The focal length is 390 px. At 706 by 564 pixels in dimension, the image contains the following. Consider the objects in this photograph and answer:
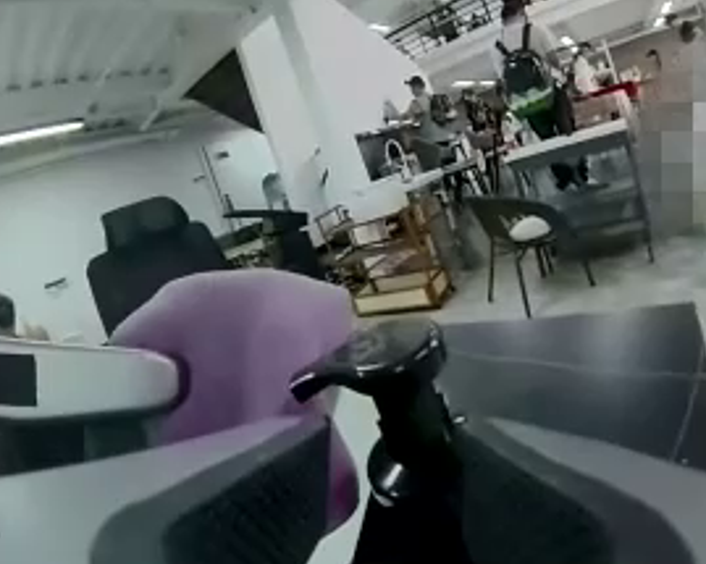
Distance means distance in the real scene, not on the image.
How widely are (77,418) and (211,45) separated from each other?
14.077ft

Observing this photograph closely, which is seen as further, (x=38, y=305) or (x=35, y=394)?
(x=38, y=305)

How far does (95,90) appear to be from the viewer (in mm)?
3393

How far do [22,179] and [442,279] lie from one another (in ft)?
17.18

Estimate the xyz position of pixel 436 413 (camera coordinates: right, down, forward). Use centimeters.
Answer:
(2.8, 4.5, 13.0)

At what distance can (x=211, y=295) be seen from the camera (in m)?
0.17

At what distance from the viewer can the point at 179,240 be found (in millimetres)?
1576

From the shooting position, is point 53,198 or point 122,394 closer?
point 122,394

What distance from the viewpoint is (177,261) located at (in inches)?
60.14

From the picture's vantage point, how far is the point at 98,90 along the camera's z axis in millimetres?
3567

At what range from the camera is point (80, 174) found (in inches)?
186.33

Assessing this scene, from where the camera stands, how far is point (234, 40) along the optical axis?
342.3 centimetres

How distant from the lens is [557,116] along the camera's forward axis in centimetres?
221.8

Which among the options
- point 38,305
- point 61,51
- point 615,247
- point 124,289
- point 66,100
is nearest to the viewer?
point 124,289

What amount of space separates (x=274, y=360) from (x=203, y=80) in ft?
17.35

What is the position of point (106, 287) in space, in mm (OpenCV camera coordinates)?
(-871, 36, 1306)

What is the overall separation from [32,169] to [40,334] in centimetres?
208.6
